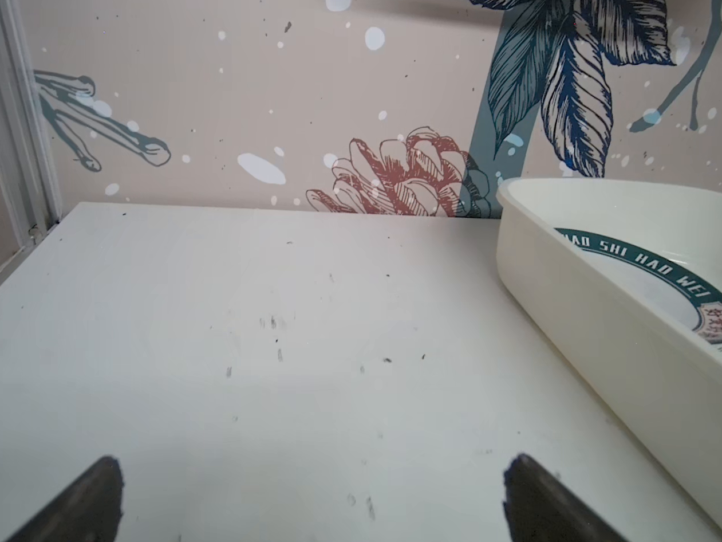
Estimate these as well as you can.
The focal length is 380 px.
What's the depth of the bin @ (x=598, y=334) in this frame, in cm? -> Roughly 29.4 centimeters.
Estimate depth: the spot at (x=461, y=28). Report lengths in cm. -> Around 46.5 centimeters.
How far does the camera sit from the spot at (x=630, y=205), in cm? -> Maybe 49.8 centimeters.
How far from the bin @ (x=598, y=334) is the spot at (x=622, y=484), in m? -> Estimated: 0.086 meters.
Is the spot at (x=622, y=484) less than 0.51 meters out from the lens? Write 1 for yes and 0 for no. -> 1
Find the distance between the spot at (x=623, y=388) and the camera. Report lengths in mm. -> Somewhere near 282 millimeters.
